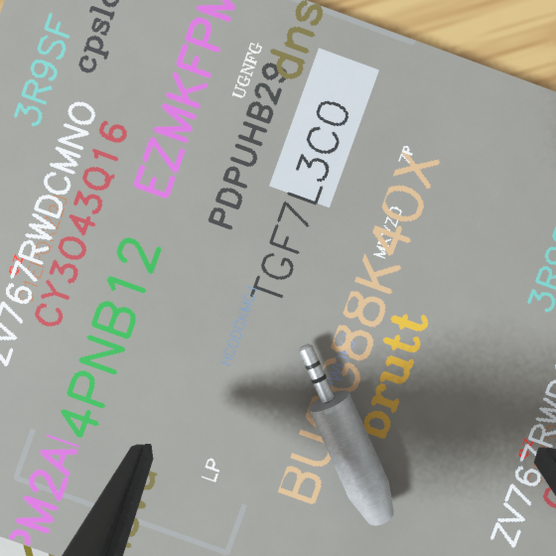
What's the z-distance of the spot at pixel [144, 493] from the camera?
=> 115 mm.
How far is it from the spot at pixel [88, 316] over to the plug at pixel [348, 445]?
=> 68 mm.
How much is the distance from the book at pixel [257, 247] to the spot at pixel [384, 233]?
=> 31 mm.
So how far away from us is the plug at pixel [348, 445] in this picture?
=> 104 mm.
